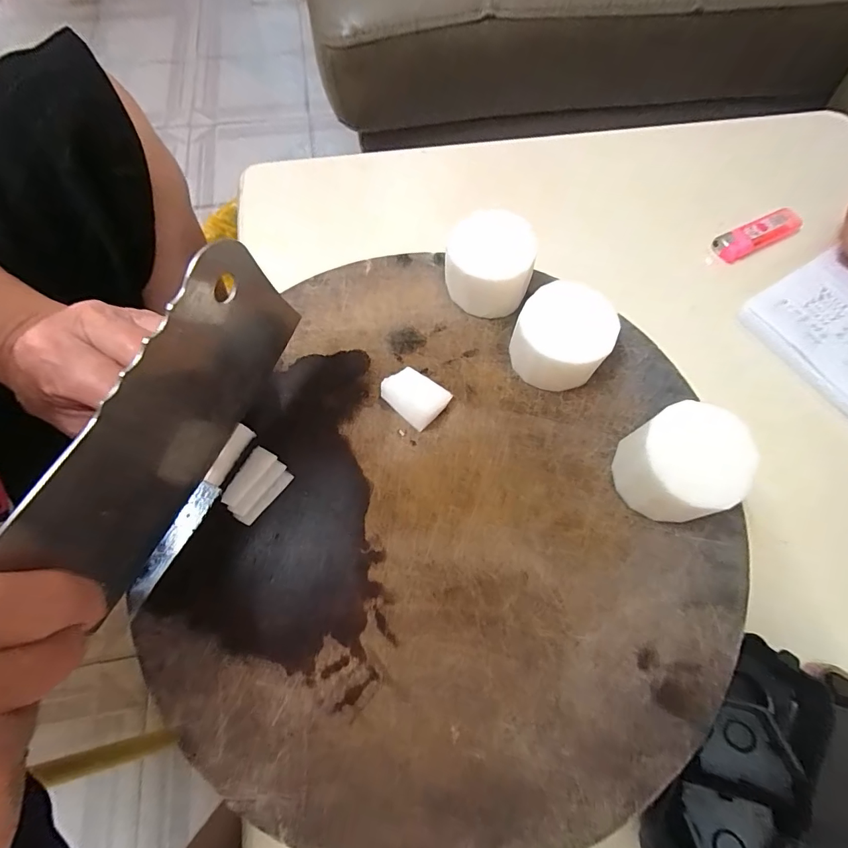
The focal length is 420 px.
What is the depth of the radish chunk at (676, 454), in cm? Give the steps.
Endpoints: (611, 461), (758, 461)
Real span ≈ 7.2 cm
Span in pixels = 758 − 611 = 147 px
Depth = focal length × real span ÷ span in pixels = 420 × 7.2 ÷ 147 = 20.6 cm
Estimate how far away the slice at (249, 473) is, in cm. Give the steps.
Endpoints: (221, 501), (277, 457)
Real span ≈ 3.6 cm
Span in pixels = √((277 − 221)² + (501 − 457)²) = 71 px
Depth = focal length × real span ÷ span in pixels = 420 × 3.6 ÷ 71 = 21.3 cm
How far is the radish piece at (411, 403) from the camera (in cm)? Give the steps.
Endpoints: (385, 378), (432, 422)
Real span ≈ 3.6 cm
Span in pixels = √((432 − 385)² + (422 − 378)²) = 64 px
Depth = focal length × real span ÷ span in pixels = 420 × 3.6 ÷ 64 = 23.6 cm
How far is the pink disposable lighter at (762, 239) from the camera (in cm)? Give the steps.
Endpoints: (714, 255), (798, 216)
Real span ≈ 7.5 cm
Span in pixels = √((798 − 714)² + (255 − 216)²) = 93 px
Depth = focal length × real span ÷ span in pixels = 420 × 7.5 ÷ 93 = 33.9 cm
